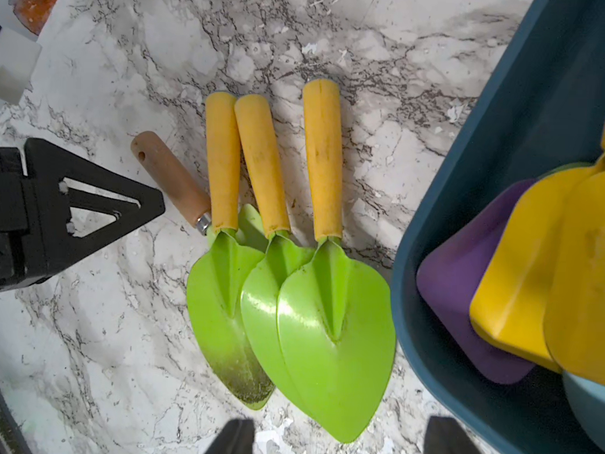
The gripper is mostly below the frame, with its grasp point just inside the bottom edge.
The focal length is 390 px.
(1) Give the lateral move that would center the gripper on the wooden handle located at x=153, y=155. Tell me briefly.
Solution: Best guess: 13 centimeters left.
